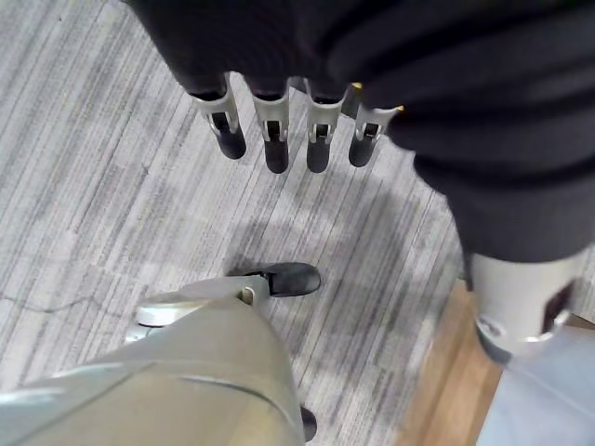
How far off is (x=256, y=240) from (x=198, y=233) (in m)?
0.114

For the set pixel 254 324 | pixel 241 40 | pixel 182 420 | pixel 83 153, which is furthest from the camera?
pixel 83 153

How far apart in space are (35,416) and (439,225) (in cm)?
64.5

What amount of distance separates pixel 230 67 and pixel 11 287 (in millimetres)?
746

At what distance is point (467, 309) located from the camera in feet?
1.844

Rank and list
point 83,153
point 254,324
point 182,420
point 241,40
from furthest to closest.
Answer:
point 83,153 > point 254,324 > point 182,420 > point 241,40

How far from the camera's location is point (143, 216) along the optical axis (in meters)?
0.575

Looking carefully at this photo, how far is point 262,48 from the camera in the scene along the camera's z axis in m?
0.065

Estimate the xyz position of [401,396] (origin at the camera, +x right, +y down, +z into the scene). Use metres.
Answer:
(0.193, 0.313, 0.583)

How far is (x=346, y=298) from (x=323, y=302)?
1.83 inches

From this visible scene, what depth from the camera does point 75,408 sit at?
87 mm

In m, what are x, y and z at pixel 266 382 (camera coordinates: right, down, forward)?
(-0.017, 0.066, 0.135)

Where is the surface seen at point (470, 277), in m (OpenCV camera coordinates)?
(0.046, 0.010, 0.080)

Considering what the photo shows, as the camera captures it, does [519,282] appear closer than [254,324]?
Yes

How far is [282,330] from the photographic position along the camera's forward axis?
0.580 metres

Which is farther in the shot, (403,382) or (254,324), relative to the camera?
(403,382)

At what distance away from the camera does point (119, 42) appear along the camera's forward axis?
576 millimetres

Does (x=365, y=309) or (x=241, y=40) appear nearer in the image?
(x=241, y=40)

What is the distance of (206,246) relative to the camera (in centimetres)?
58.0

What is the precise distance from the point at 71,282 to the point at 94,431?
2.066 feet

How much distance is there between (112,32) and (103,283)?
19.53 inches

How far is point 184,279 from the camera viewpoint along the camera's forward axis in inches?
22.80

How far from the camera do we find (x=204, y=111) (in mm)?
133
